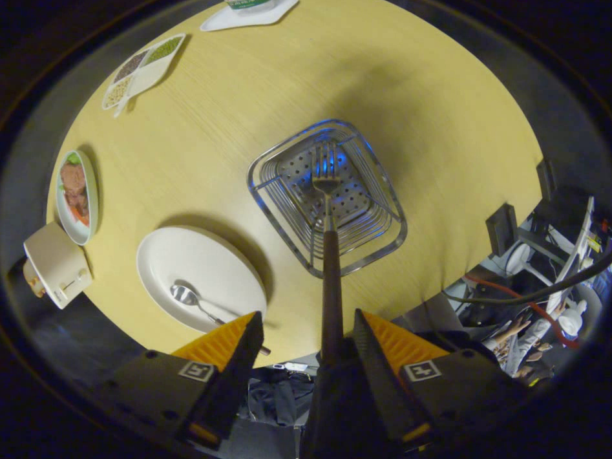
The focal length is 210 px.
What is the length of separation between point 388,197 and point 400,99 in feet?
0.441

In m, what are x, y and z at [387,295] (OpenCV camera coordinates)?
(0.113, 0.104, 0.267)

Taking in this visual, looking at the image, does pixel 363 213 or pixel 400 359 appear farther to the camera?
pixel 363 213

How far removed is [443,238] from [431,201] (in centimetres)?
6.2

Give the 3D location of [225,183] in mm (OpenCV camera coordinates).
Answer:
(-91, -59, 222)

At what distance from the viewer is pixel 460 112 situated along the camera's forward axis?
0.170 metres

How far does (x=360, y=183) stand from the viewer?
8.23 inches

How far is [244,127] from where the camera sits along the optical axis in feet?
0.650

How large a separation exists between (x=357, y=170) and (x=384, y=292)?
0.188 m

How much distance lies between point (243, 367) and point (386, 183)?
0.213 m

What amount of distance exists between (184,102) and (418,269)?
0.396m

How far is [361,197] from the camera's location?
21.5 centimetres

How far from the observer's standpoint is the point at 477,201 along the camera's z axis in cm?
21.0

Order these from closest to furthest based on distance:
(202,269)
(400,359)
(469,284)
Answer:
(400,359)
(202,269)
(469,284)

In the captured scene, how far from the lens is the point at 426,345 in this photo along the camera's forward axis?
85 mm

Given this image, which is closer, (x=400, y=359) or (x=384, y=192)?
(x=400, y=359)

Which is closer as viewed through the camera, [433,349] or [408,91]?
[433,349]

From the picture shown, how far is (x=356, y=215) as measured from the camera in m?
0.223

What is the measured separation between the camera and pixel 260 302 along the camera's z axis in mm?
261

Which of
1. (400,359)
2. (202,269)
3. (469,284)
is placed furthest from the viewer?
(469,284)

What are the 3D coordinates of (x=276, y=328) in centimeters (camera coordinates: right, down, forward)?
(-4.9, 17.9, 30.1)

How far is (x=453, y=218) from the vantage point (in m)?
0.221

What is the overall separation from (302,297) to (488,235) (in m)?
0.292
